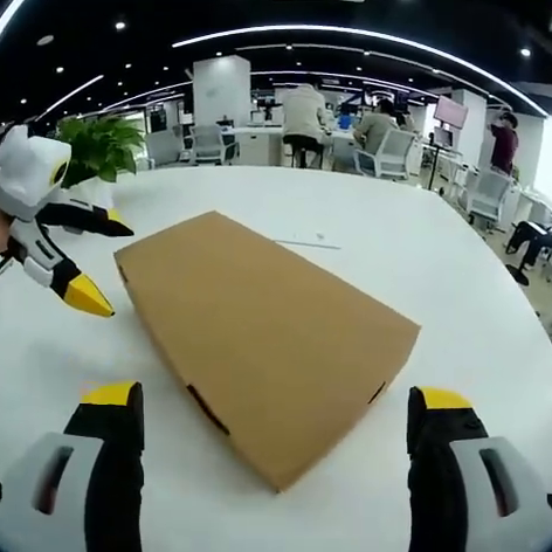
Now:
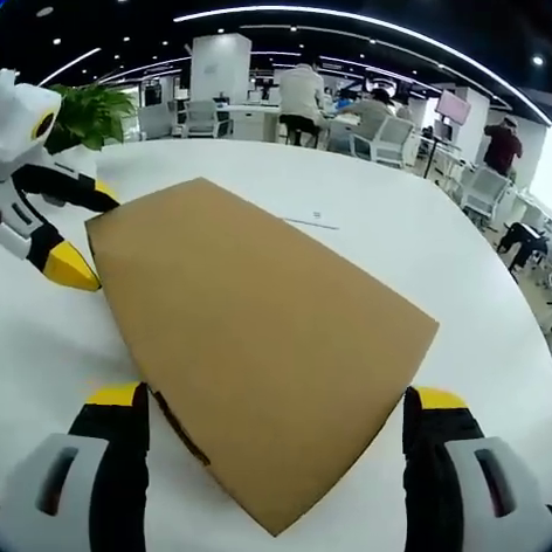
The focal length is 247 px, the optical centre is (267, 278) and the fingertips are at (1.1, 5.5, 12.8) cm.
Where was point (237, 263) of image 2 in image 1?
[248, 287]
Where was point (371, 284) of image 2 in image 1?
[360, 298]
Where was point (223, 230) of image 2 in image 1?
[236, 261]
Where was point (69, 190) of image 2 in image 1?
[86, 220]
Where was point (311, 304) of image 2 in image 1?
[306, 316]
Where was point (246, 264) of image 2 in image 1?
[254, 288]
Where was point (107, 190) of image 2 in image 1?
[119, 218]
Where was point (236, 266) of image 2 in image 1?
[247, 289]
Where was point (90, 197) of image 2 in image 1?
[105, 225]
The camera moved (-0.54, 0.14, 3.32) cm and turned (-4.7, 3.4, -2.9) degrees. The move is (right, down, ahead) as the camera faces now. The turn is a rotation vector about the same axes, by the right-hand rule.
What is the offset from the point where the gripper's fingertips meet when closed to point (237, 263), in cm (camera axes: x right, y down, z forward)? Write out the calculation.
In image 1: (248, 287)
Lens distortion: small
With the camera's turn undone = (248, 287) rotated by (4.7, -3.4, 2.9) degrees = (233, 265)
Shift in x = 233 - 237 = -4 px, too small to triangulate
Depth by eye ≈ 15.7 cm
Right of the camera = (x - centre x) × depth / focal length = (237 - 267) × 15.7 / 247 = -1.9 cm
Down from the camera = (y - centre y) × depth / focal length = (263 - 278) × 15.7 / 247 = -1.0 cm
Offset = (right, down, depth) - fingertips = (-1.9, -1.0, 15.7) - (1.1, 5.5, 12.8) = (-3.0, -6.5, 2.9) cm
Between the fingers? no
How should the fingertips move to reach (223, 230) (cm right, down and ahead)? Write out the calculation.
In image 1: (236, 261)
Lens distortion: small
With the camera's turn undone = (236, 261) rotated by (4.7, -3.4, 2.9) degrees = (222, 238)
Shift in y = 238 - 230 = 8 px, too small to triangulate
Depth by eye ≈ 18.3 cm
Right of the camera = (x - centre x) × depth / focal length = (223 - 267) × 18.3 / 247 = -3.3 cm
Down from the camera = (y - centre y) × depth / focal length = (230 - 278) × 18.3 / 247 = -3.6 cm
Offset = (right, down, depth) - fingertips = (-3.3, -3.6, 18.3) - (1.1, 5.5, 12.8) = (-4.4, -9.1, 5.5) cm
Between the fingers? no
